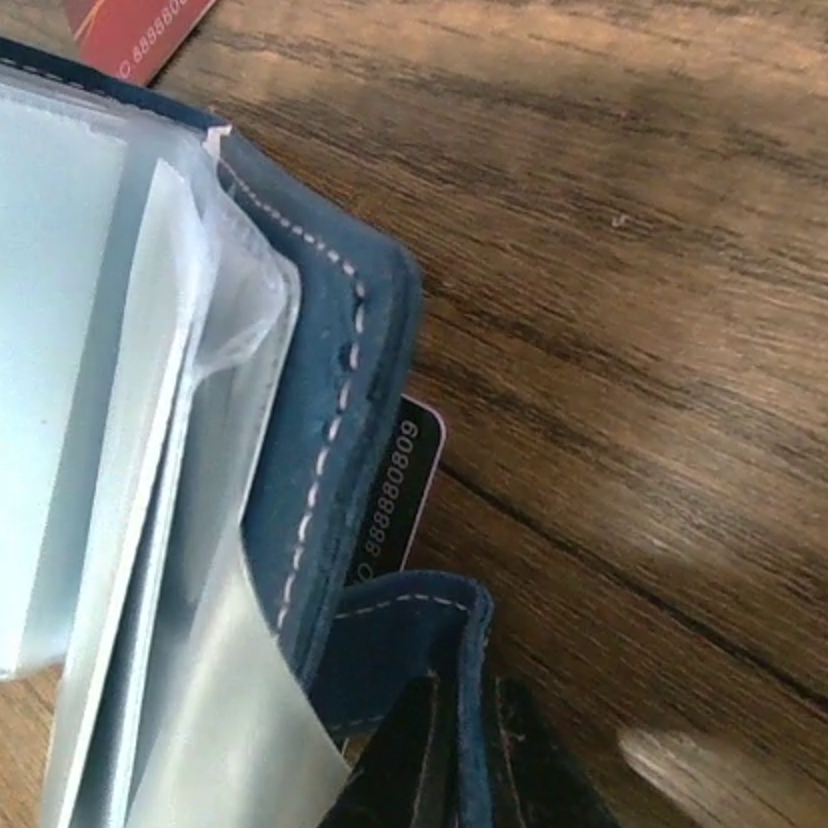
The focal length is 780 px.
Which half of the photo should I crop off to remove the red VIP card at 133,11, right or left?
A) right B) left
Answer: B)
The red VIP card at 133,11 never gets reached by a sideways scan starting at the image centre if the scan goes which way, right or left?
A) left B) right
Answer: B)
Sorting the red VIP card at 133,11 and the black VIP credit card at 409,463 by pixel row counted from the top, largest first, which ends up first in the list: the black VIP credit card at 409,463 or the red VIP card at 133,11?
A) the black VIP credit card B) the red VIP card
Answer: A)
